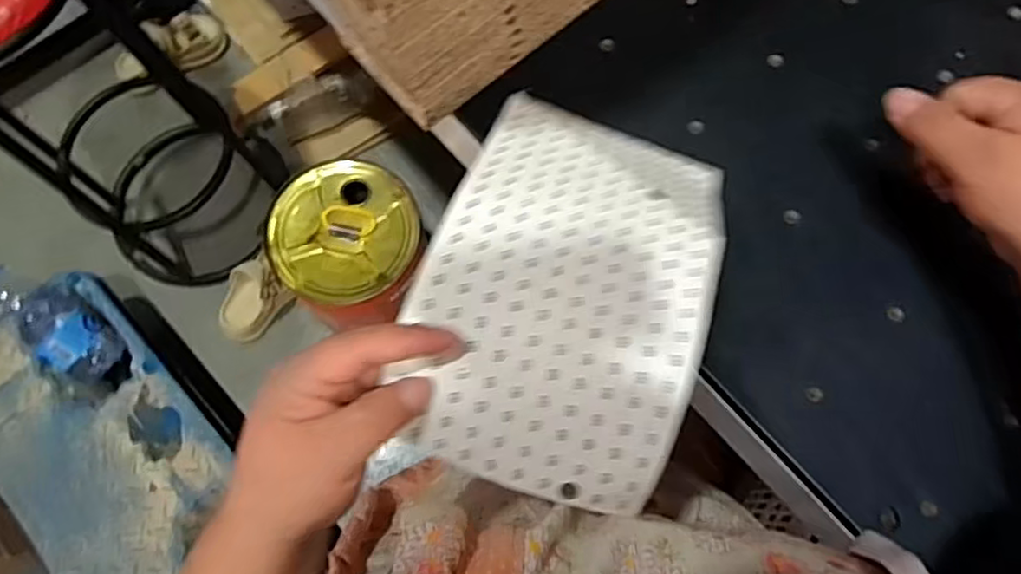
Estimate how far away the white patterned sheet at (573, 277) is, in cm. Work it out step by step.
Edges: (631, 136), (496, 484)
Real size ≈ 19.6 cm
Apparent size = √((631 - 496)² + (484 - 136)²) = 373 px
Focal length ≈ 670 px
Distance = focal length · real size / apparent size = 670 · 19.6 / 373 = 35.2 cm
